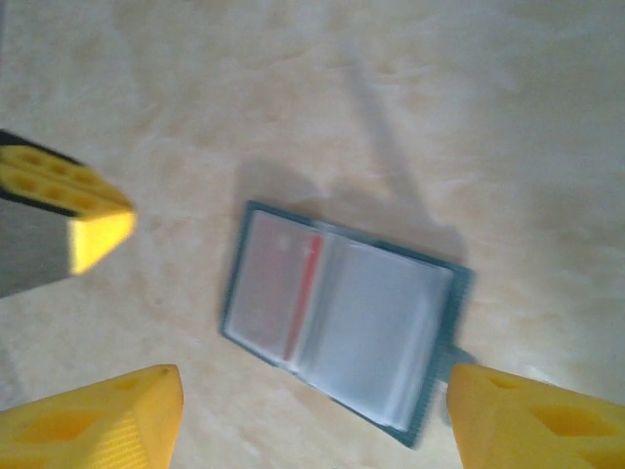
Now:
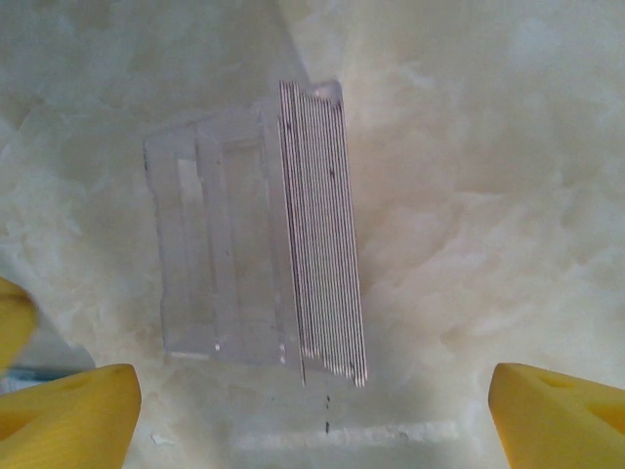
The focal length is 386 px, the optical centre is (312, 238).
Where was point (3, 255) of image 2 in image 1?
[374, 96]
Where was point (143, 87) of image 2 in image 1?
out of view
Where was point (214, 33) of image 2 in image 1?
out of view
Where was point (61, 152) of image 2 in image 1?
out of view
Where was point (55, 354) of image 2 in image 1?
[406, 226]
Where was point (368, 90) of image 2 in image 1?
out of view
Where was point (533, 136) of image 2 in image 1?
out of view
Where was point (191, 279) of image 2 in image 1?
out of view
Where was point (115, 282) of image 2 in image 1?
[549, 162]
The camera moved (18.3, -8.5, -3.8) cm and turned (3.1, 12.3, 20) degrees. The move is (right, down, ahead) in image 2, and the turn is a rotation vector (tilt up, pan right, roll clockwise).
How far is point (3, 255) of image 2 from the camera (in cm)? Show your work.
Match in image 1: (374, 96)
Lens distortion: small
With the camera's turn undone = (374, 96) rotated by (-3.1, -12.3, -20) degrees = (244, 121)
Parallax in x = 244 - 3 = 241 px
Pixels from centre = 244 - 312 = -68 px
Depth = (focal length * move right - pixels from centre * move ahead) / parallax = (386 * 18.3 - (-68) * (-3.8)) / 241 = (7063.8 - 258.4) / 241 = 6805.4 / 241 = 28.2 cm
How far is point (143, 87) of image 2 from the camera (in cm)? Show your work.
Match in image 1: out of view, so can't triangulate
Depth ≈ 23.0 cm
